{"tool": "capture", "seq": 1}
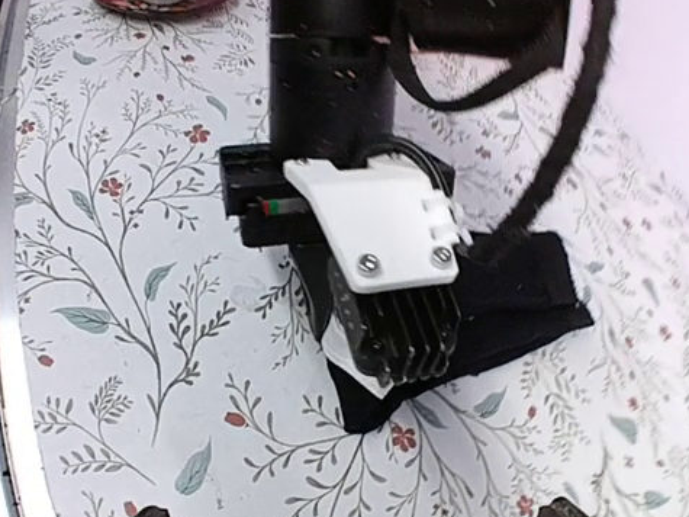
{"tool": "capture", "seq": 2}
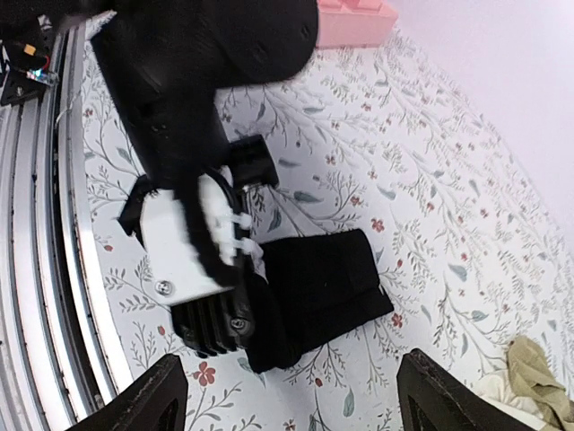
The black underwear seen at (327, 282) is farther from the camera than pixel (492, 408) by 20.2 centimeters.
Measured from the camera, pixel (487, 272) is 33.5 centimeters away.
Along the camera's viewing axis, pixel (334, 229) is 30.6 centimeters out.
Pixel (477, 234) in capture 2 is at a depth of 36.0 centimeters.
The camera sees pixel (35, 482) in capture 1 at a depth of 18.4 centimeters.
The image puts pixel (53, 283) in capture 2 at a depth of 20.8 centimeters.
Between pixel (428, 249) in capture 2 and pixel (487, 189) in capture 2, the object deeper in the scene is pixel (487, 189) in capture 2.
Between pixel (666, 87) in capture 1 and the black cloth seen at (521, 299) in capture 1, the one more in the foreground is the black cloth seen at (521, 299) in capture 1.
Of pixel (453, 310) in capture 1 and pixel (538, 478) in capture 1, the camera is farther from pixel (538, 478) in capture 1.
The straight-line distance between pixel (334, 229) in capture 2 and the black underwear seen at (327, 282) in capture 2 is 6.9 centimeters.
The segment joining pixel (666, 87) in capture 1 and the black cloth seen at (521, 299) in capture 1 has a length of 46.3 centimeters.
